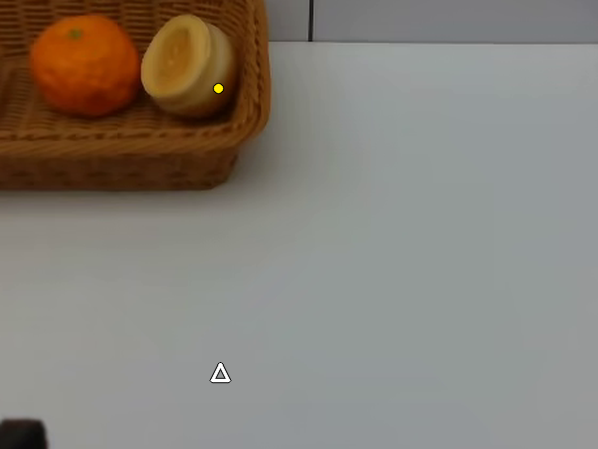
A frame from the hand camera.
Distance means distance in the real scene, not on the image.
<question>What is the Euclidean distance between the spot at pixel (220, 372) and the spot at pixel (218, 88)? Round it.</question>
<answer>The estimated distance from the spot at pixel (218, 88) to the spot at pixel (220, 372) is 21 cm.</answer>
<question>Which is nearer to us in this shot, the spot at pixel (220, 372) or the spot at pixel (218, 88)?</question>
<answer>Between the spot at pixel (220, 372) and the spot at pixel (218, 88), the one more in the foreground is the spot at pixel (220, 372).</answer>
